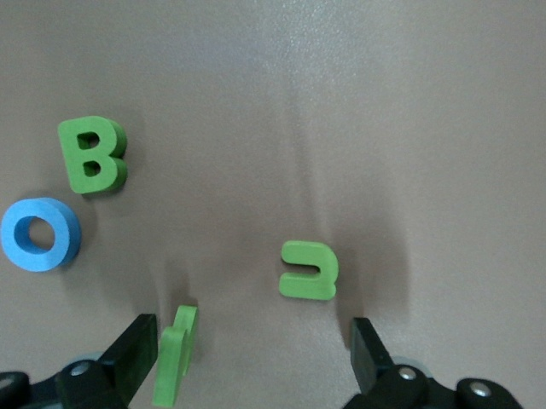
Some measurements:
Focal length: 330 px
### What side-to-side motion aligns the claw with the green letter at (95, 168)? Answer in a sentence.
Seen from the wrist camera, the green letter at (95, 168) is offset from the fingertips by 2.7 inches left.

